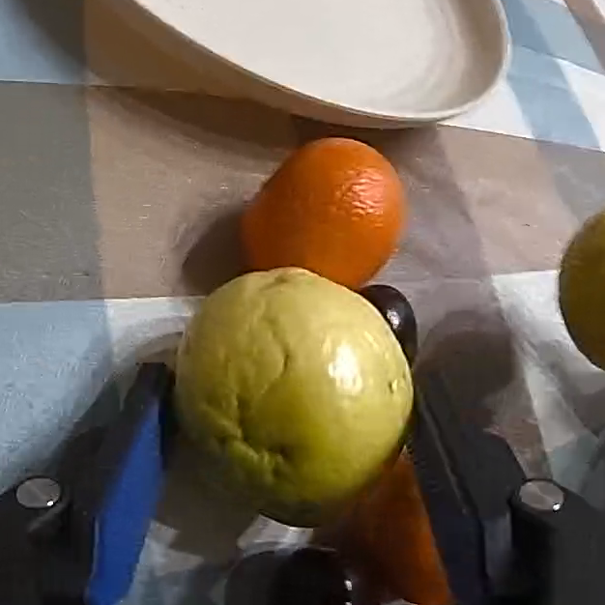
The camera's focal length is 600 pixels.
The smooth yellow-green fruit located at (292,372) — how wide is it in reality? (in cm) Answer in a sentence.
The smooth yellow-green fruit located at (292,372) is approximately 4.3 centimeters in width.

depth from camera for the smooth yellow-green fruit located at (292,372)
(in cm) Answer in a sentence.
The smooth yellow-green fruit located at (292,372) has a depth from the camera of 9.4 centimeters.

